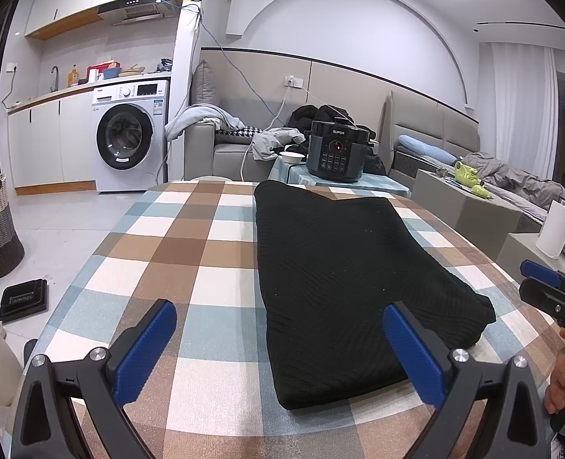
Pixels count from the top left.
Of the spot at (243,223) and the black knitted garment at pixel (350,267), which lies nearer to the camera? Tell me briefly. Looks like the black knitted garment at pixel (350,267).
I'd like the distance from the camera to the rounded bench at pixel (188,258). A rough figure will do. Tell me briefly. Roughly 0.27 metres.
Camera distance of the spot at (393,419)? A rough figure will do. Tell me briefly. Estimated at 0.12 metres.
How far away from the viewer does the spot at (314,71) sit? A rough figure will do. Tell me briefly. Close to 1.97 metres.
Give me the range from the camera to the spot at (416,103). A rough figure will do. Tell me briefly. Somewhere near 2.27 metres.
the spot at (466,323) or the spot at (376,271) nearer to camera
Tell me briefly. The spot at (466,323) sits closer.
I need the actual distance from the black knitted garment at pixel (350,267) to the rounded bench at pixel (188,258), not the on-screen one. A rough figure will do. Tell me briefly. I'd say 0.19 metres.
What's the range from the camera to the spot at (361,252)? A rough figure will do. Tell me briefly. 0.31 metres from the camera.
